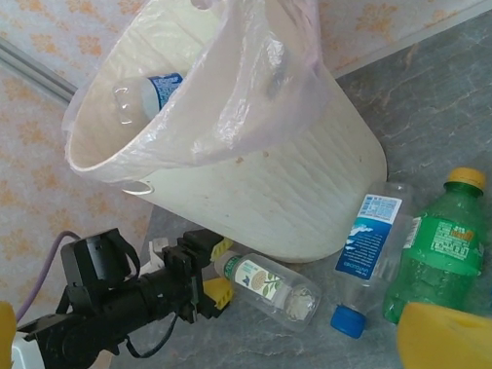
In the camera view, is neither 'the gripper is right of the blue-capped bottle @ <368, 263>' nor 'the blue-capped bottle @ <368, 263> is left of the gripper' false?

No.

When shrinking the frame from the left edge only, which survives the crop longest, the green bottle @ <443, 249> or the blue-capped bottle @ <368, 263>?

The green bottle.

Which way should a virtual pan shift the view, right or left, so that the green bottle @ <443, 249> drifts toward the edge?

Left.

